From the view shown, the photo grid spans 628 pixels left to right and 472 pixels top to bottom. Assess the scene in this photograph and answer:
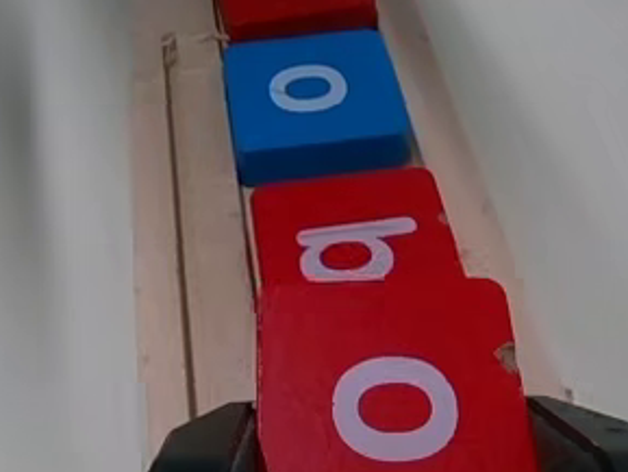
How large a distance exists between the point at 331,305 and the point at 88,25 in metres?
0.121

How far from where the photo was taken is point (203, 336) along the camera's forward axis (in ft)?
0.428

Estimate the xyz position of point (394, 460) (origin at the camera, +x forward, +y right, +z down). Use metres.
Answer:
(0.091, 0.009, 0.024)

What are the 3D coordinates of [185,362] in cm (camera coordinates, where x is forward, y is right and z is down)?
(12.8, -1.9, 1.9)

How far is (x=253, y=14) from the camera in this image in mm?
163

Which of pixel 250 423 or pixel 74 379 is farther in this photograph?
pixel 74 379

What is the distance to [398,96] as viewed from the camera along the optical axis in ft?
0.481

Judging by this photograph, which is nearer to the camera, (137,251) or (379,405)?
(379,405)

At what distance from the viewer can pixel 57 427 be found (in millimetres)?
133

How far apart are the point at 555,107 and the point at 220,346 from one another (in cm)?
8.8

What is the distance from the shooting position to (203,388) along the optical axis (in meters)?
0.124

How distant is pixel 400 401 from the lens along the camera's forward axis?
0.097 meters

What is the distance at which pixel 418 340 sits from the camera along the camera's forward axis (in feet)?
0.338

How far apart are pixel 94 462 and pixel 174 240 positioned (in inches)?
1.53

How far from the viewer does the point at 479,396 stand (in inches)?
3.83

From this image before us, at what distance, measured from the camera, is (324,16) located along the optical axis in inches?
6.41

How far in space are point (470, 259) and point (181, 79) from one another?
6.7cm

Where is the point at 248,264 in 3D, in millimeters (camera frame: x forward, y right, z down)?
(138, -11, 5)

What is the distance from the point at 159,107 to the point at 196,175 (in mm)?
21

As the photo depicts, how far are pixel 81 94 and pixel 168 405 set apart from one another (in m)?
0.087

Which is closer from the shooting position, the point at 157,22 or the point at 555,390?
the point at 555,390
